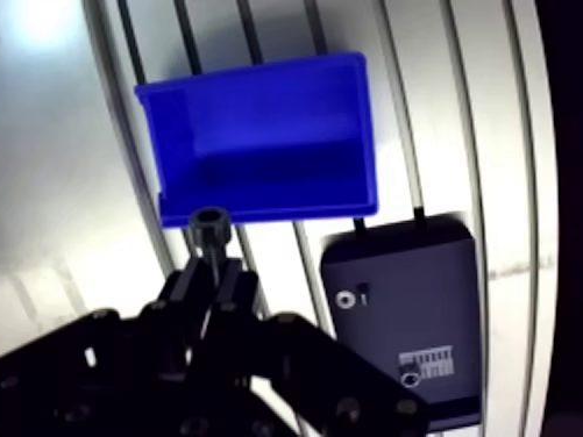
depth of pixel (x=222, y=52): 33 centimetres
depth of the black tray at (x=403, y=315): 38 centimetres
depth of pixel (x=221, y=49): 33 centimetres
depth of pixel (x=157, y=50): 33 centimetres
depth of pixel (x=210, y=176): 36 centimetres
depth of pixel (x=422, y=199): 35 centimetres
